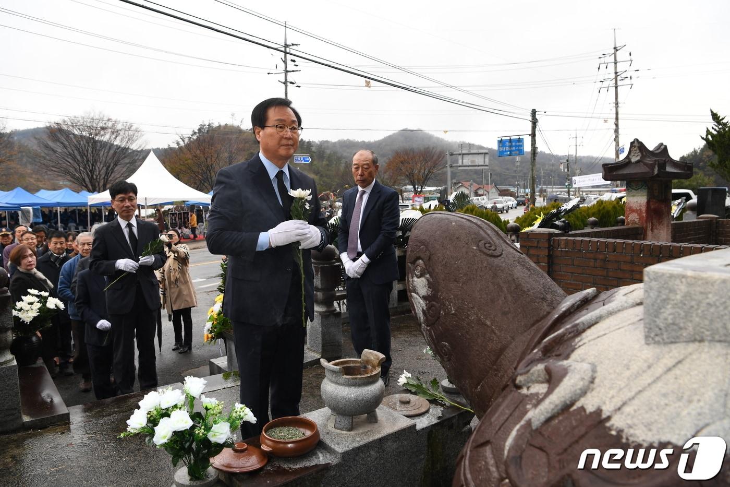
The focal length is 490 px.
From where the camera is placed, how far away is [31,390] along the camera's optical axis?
409 cm

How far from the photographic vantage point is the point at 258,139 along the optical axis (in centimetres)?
278

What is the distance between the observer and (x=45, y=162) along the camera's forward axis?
28.3m

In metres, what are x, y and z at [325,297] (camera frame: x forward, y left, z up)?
(5.01, 0.41, -0.55)

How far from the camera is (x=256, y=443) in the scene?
8.20 ft

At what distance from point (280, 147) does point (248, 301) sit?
0.86 meters

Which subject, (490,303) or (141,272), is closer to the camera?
(490,303)

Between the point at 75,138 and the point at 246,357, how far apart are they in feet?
96.4

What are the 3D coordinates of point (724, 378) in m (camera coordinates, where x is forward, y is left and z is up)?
(1.09, -0.80, -0.30)

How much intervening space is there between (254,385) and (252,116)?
151cm

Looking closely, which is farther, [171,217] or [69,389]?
[171,217]

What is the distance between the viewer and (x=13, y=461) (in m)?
3.16

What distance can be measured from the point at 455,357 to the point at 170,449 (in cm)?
128

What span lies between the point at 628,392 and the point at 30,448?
148 inches

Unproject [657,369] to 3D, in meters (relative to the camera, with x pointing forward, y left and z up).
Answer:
(1.19, -0.71, -0.31)

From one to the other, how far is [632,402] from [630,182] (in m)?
8.16

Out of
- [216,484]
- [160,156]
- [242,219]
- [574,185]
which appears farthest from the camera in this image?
[160,156]

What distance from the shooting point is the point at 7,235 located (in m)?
8.37

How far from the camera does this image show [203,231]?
1075 inches

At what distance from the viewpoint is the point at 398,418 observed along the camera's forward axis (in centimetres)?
273

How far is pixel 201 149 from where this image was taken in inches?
1273

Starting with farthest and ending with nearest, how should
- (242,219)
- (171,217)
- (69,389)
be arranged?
(171,217), (69,389), (242,219)

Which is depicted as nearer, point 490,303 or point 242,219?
point 490,303
